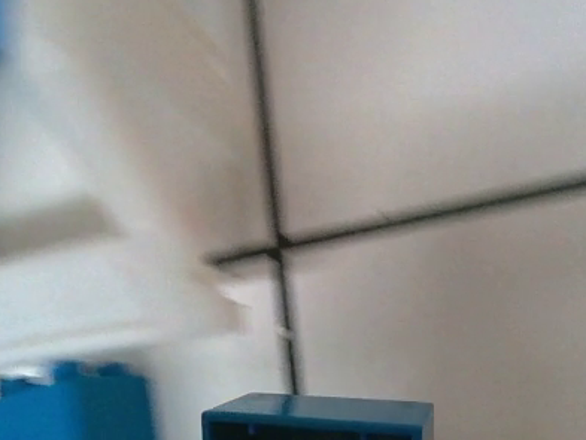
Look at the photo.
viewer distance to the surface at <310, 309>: 15 centimetres
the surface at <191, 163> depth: 13 centimetres
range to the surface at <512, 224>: 13 centimetres
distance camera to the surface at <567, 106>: 13 centimetres
